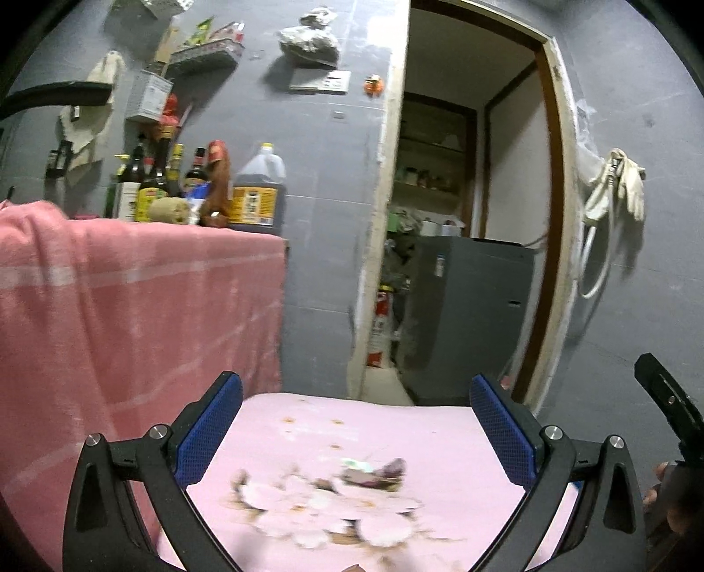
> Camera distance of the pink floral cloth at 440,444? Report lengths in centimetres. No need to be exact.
The camera sees the pink floral cloth at 440,444 at a depth of 32 centimetres.
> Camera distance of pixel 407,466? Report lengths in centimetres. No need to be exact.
The camera sees pixel 407,466 at a depth of 28 centimetres.
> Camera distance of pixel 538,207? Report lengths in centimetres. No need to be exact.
The camera sees pixel 538,207 at a depth of 111 centimetres.
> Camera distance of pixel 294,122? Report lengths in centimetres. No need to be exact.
The camera sees pixel 294,122 at a depth of 64 centimetres.
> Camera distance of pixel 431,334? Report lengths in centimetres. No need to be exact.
The camera sees pixel 431,334 at a depth of 119 centimetres.
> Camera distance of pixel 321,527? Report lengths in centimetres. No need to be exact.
The camera sees pixel 321,527 at a depth of 17 centimetres.
